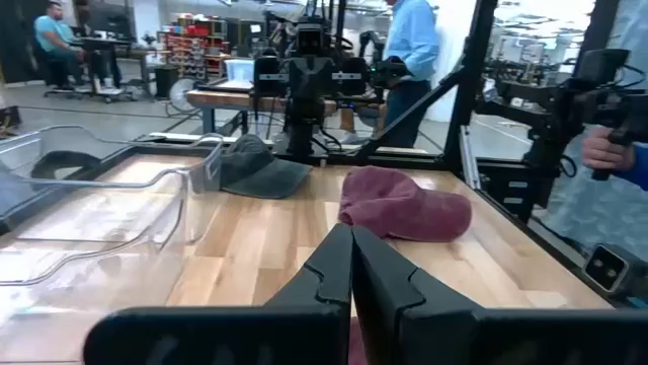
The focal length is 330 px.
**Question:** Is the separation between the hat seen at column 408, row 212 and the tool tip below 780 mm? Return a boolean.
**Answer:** True

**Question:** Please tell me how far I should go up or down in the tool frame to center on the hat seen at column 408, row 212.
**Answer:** Down: 138 mm

